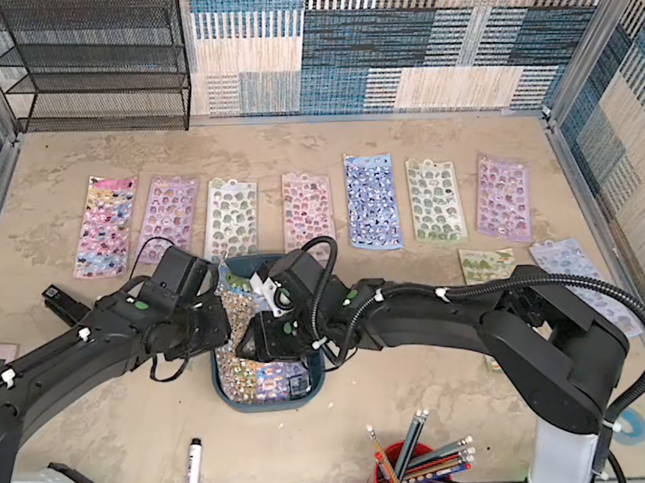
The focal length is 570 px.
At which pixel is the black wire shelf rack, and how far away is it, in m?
(66, 45), 1.121 m
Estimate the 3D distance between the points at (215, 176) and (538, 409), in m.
0.740
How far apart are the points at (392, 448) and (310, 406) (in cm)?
16.4
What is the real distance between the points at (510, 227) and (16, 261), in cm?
89.9
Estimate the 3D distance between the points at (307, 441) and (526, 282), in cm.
44.9
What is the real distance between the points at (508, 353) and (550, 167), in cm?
77.8
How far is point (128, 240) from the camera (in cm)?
103.2
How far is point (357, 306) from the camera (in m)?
0.677
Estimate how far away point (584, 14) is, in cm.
108.5
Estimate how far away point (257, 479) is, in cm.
79.8
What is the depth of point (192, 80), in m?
1.171
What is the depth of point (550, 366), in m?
0.487
